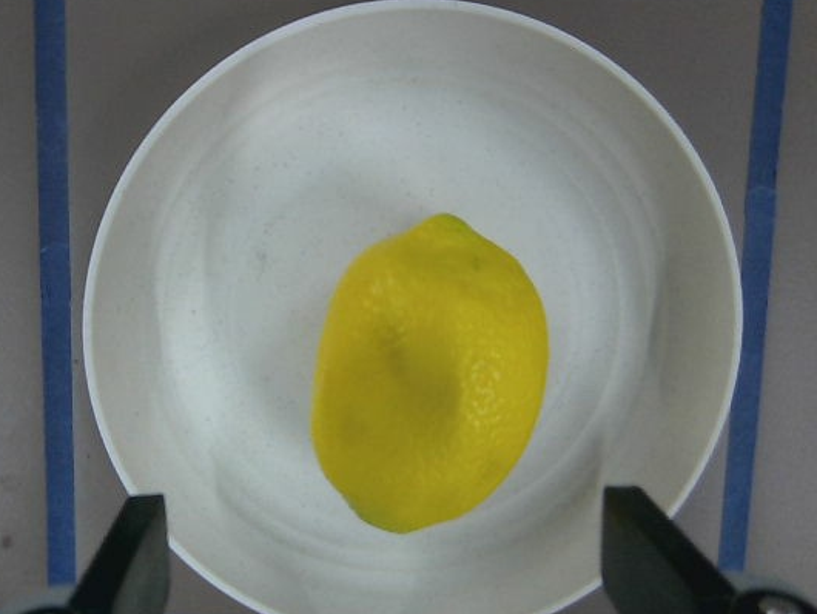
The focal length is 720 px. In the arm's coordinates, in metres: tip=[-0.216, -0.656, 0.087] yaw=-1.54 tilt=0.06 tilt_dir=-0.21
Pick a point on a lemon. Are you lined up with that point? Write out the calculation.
Lemon: at (435, 352)
Where the gripper would land: (372, 469)
Offset right in the image ≈ 0.016 m
Offset up in the image ≈ 0.031 m
Image right, in the arm's axes = (cos(yaw), sin(yaw)) = (cos(-1.54), sin(-1.54)) = (0.031, -1.000)
Image up, in the arm's axes = (-sin(yaw), cos(yaw)) = (1.000, 0.031)
Move = offset right × image right + offset up × image up = 0.016 × (0.031, -1.000) + 0.031 × (1.000, 0.031) = (0.031, -0.015) m
New position = tip + move = (-0.216, -0.656) + (0.031, -0.015) = (-0.185, -0.671) m
Length of the move = √(0.031² + (-0.015)²) = 0.034 m
Lined up (within 0.02 m)? 0.034 ≥ 0.02, so no
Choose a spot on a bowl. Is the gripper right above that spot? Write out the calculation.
Bowl: at (370, 118)
Where the gripper would land: (372, 469)
Offset right in the image ≈ 0.006 m
Offset up in the image ≈ 0.095 m
Image right, in the arm's axes = (cos(yaw), sin(yaw)) = (cos(-1.54), sin(-1.54)) = (0.031, -1.000)
Image up, in the arm's axes = (-sin(yaw), cos(yaw)) = (1.000, 0.031)
Move = offset right × image right + offset up × image up = 0.006 × (0.031, -1.000) + 0.095 × (1.000, 0.031) = (0.095, -0.003) m
New position = tip + move = (-0.216, -0.656) + (0.095, -0.003) = (-0.121, -0.659) m
Length of the move = √(0.095² + (-0.003)²) = 0.095 m
Lined up (within 0.02 m)? 0.095 ≥ 0.02, so no
